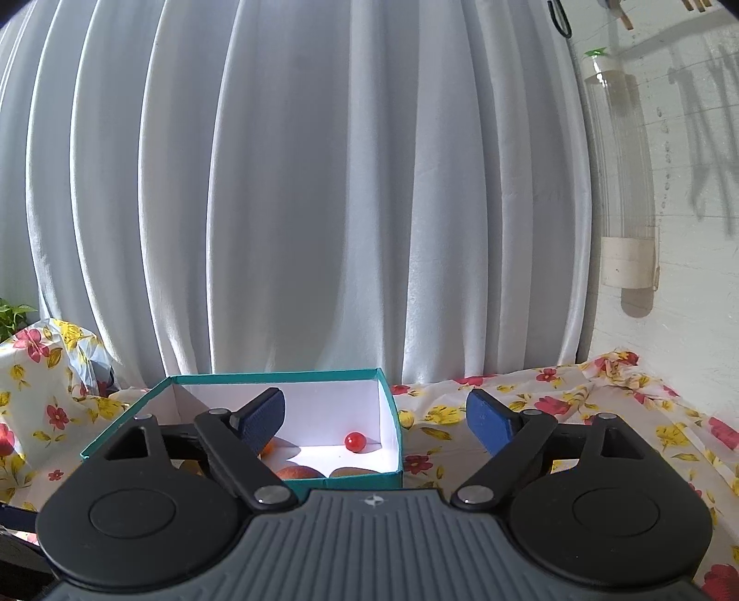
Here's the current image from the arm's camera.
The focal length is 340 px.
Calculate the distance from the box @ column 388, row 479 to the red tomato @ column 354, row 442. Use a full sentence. Between the box @ column 388, row 479 and the red tomato @ column 354, row 442, the distance is 20.2cm.
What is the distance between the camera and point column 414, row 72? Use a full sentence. Relative to the camera, point column 414, row 72 sits at a depth of 48.8cm.
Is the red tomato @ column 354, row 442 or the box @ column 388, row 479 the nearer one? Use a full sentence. Between the box @ column 388, row 479 and the red tomato @ column 354, row 442, the nearer to the camera turns out to be the box.
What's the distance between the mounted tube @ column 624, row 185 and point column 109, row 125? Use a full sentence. distance from the mounted tube @ column 624, row 185 to point column 109, row 125 is roughly 91.4cm
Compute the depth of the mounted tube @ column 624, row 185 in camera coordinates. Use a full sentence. Looking through the camera, the mounted tube @ column 624, row 185 is about 43.9cm away.
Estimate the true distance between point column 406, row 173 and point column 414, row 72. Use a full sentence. The segment joining point column 406, row 173 and point column 414, row 72 has a length of 19.1cm.
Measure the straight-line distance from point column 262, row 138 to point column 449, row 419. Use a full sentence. Going straight from point column 262, row 138 to point column 449, row 419 covers 51.7cm.
